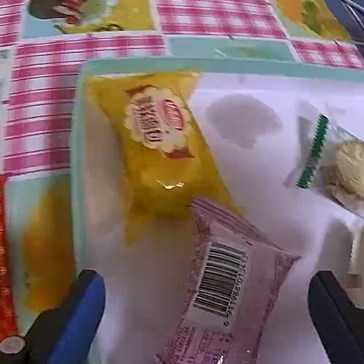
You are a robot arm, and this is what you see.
the pink snack packet at (223,324) observed depth (mm):
142
the yellow packet at (160,149)-to-surface at (8,130) depth gap (mm):
45
the surface at (46,182) distance to camera (mm):
203
measured depth of the surface at (294,107) (mm):
263
distance from camera to the surface at (98,159) (mm):
211
the surface at (147,293) compared to the surface at (258,101), nearer:
surface at (147,293)
the surface at (313,55) depth estimate (mm):
307
